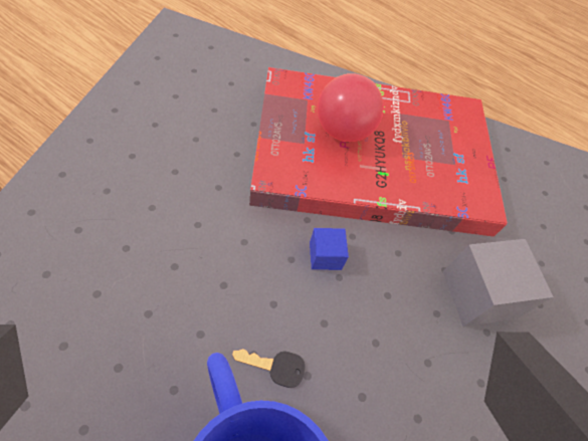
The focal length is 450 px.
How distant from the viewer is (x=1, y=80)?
421 mm

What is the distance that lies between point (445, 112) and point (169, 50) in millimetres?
290

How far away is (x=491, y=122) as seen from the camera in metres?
0.475

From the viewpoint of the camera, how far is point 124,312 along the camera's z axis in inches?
12.66

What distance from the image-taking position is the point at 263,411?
0.203 m

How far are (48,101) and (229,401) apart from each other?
0.345 meters

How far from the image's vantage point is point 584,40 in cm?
57.9

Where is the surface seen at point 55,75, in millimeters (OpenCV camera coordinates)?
(-229, -139, 433)

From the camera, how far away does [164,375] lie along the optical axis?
30.3 cm

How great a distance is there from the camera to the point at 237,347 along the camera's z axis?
31.9cm

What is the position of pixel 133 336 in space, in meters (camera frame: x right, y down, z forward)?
(-0.113, 0.082, 0.314)

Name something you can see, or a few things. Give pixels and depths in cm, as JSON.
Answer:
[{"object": "book", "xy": [381, 171], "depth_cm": 39.2}, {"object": "ball", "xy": [350, 107], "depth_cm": 36.0}, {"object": "mug", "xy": [260, 429], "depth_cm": 26.2}, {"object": "cube", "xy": [328, 249], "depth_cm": 34.1}, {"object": "key", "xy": [276, 366], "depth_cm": 31.3}]

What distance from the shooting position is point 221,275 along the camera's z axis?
1.135ft

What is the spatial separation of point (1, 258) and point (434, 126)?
0.384 m

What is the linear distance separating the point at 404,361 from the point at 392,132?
20.7cm

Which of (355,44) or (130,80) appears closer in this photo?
(130,80)

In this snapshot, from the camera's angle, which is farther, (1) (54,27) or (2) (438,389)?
(1) (54,27)

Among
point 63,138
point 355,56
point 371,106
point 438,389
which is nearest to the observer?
point 438,389
